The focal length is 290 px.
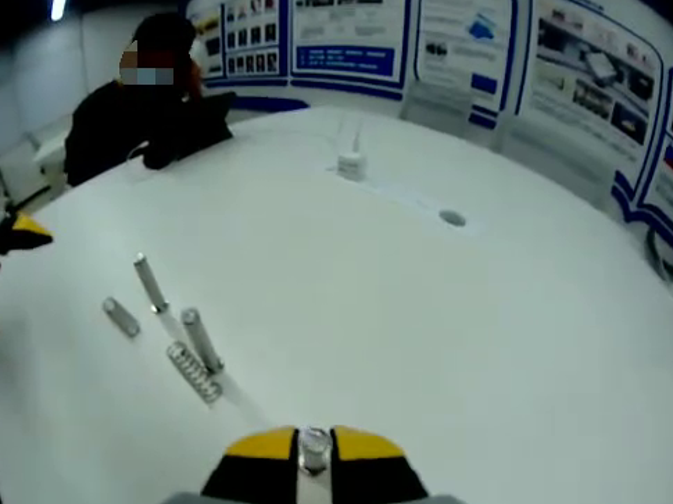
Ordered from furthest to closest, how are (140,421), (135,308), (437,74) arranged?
1. (437,74)
2. (135,308)
3. (140,421)

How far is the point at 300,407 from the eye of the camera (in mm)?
167

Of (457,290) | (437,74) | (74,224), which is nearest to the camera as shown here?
(457,290)

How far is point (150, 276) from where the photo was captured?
199mm

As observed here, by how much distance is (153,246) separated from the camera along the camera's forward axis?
0.962ft

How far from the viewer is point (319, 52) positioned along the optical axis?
215.1cm

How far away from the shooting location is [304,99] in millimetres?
2530

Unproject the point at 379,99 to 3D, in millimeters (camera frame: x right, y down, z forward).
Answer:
(354, -1222, 2088)

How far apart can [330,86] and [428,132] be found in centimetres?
185.0

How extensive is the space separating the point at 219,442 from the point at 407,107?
1988 mm

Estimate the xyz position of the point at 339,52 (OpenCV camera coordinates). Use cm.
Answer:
(5.5, -169.7, 204.7)

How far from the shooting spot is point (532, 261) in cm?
32.4

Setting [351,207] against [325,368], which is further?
[351,207]

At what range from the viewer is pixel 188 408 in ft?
0.51

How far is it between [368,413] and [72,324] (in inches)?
11.15

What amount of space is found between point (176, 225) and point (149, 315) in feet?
0.49

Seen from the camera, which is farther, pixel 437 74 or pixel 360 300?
pixel 437 74

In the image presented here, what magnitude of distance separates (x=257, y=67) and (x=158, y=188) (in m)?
3.00

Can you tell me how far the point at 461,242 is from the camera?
1.105ft

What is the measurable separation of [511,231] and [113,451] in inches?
20.24

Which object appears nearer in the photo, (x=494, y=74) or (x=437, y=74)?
(x=494, y=74)

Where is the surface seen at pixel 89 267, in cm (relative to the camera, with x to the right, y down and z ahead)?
(-29.5, 0.7, 25.9)

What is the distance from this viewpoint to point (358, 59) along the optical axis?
199.2 centimetres
